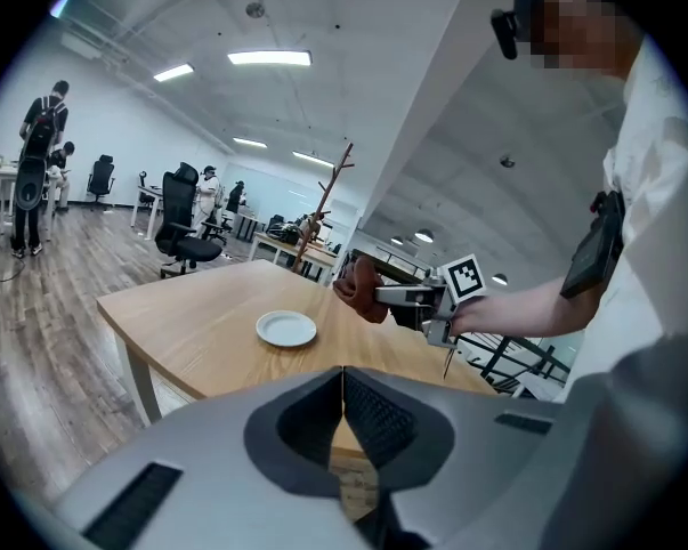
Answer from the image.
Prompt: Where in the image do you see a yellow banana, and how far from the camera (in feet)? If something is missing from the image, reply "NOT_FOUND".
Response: NOT_FOUND

Prompt: Any plate in view?
Response: yes

